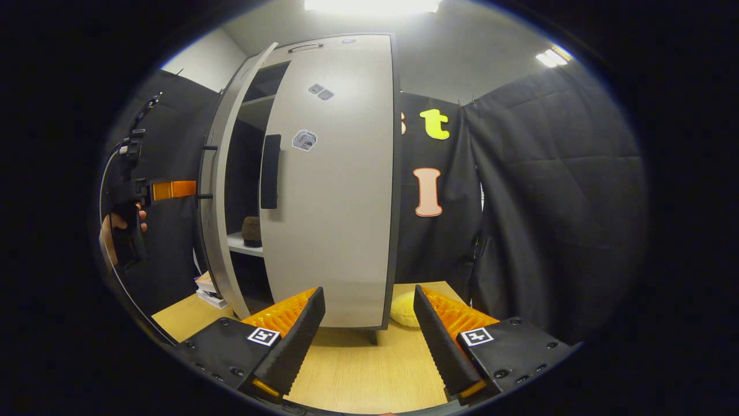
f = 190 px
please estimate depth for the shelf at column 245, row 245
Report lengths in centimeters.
39.9 centimeters.
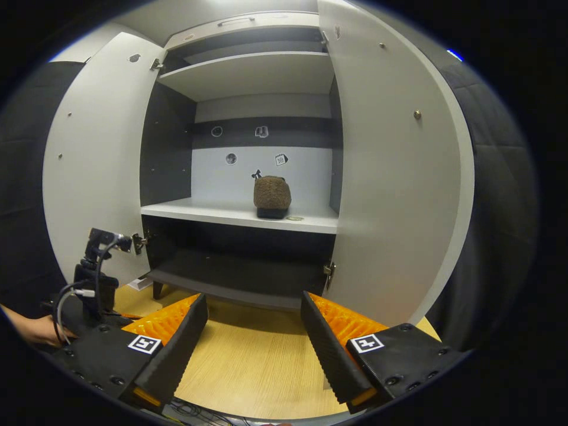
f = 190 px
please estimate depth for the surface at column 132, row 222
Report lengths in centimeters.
34.7 centimeters.
